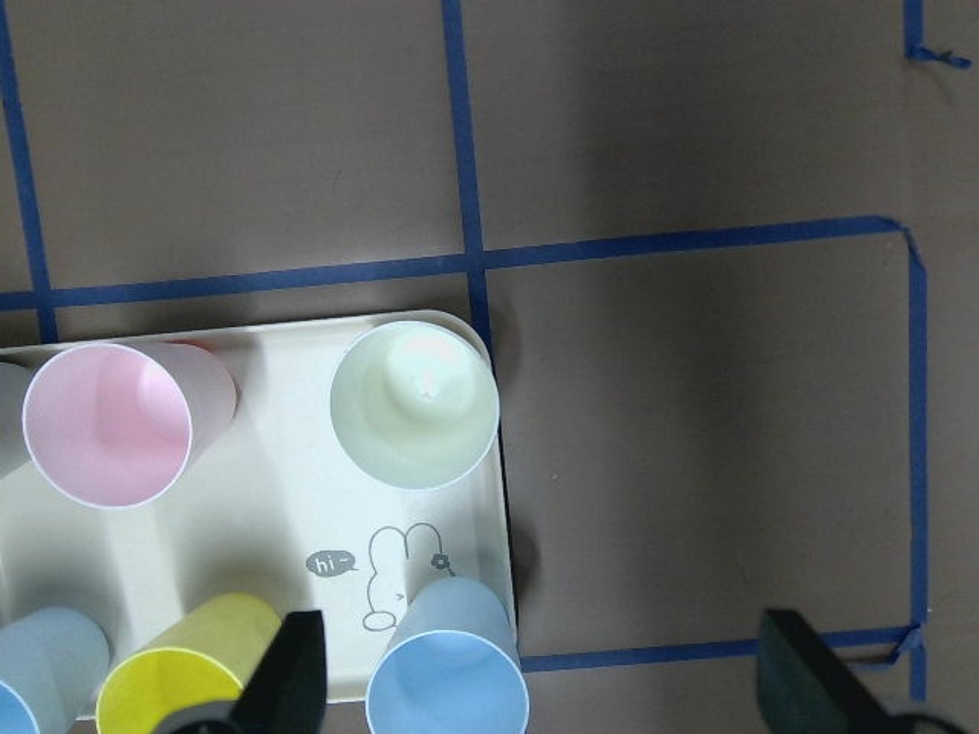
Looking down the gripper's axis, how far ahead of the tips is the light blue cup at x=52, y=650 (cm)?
About 19.6 cm, forward only.

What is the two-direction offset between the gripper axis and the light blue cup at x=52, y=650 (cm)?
It's 24.2 cm to the left and 11.0 cm down.

